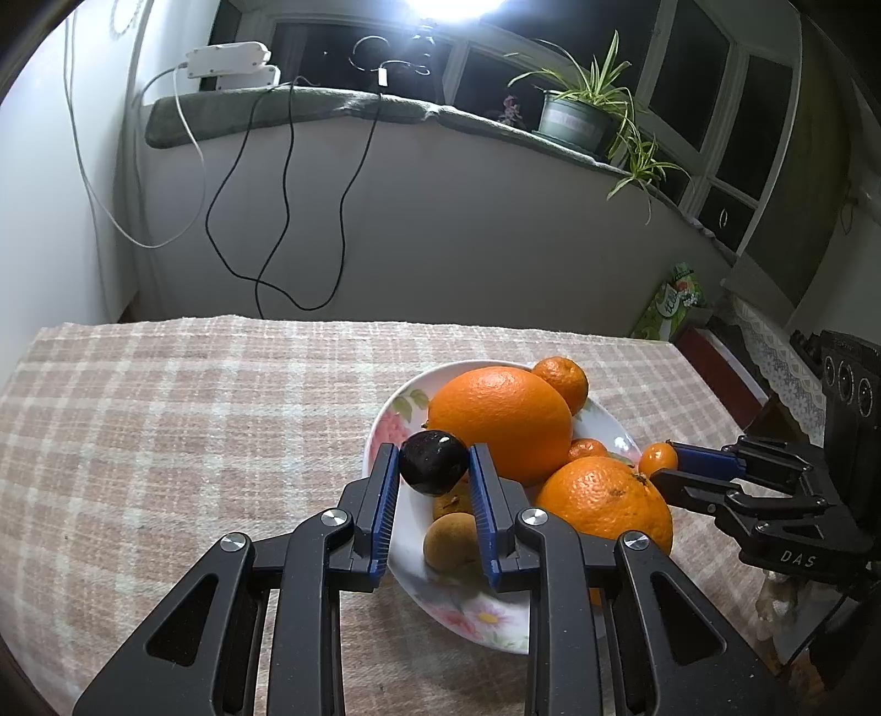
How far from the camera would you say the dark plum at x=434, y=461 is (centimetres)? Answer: Roughly 11.1 cm.
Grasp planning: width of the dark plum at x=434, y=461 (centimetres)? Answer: Looks like 2.4 cm.
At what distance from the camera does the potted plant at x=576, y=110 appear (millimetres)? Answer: It's 461 mm away.
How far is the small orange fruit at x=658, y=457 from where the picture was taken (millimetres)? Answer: 149 mm, roughly.
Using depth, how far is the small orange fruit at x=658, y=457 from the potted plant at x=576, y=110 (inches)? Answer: Around 24.9 in.
